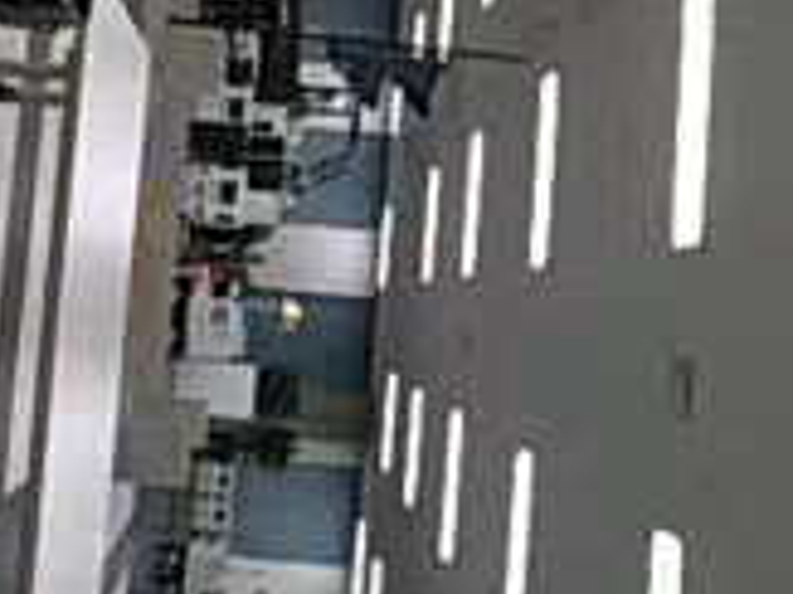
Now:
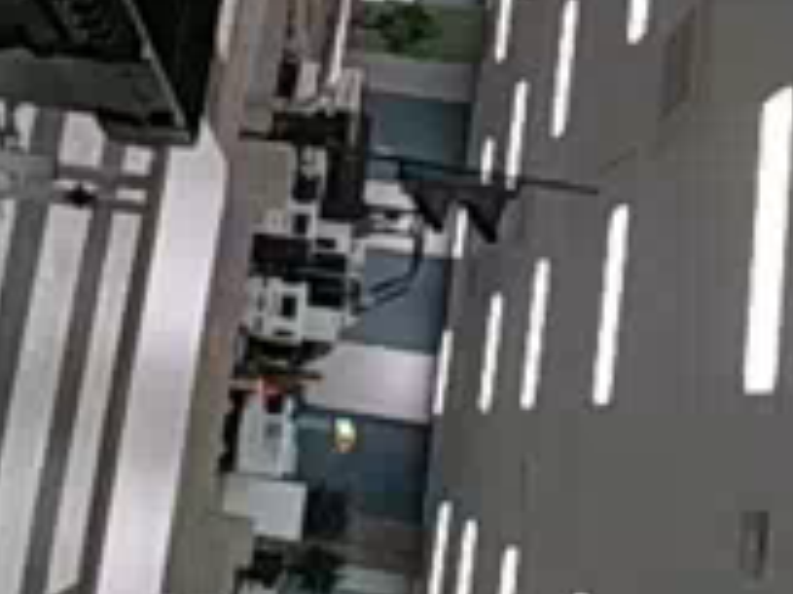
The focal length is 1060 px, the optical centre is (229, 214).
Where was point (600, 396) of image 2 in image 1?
[537, 261]
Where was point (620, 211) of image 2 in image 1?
[549, 79]
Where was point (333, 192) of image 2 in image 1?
[266, 74]
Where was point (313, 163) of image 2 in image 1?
[245, 46]
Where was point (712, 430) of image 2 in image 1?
[642, 286]
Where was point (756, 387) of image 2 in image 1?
[683, 241]
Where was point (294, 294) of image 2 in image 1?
[233, 179]
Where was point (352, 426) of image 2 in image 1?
[298, 305]
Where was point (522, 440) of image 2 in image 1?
[464, 308]
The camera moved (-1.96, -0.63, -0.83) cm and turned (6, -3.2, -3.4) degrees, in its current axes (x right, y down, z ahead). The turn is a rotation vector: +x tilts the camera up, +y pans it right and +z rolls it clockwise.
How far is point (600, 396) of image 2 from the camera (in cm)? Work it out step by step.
Same point in image 1: (537, 261)
Lens distortion: small
With the camera's turn undone = (537, 261) rotated by (-6, 3.2, 3.4) degrees = (599, 396)
Parallax in x = 599 - 600 = -1 px, too small to triangulate
Depth: about 676.2 cm
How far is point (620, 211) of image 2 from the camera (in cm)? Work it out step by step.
Same point in image 1: (549, 79)
Lens distortion: small
With the camera's turn undone = (549, 79) rotated by (-6, 3.2, 3.4) degrees = (617, 210)
Parallax in x = 617 - 620 = -3 px, too small to triangulate
Depth: about 683.8 cm
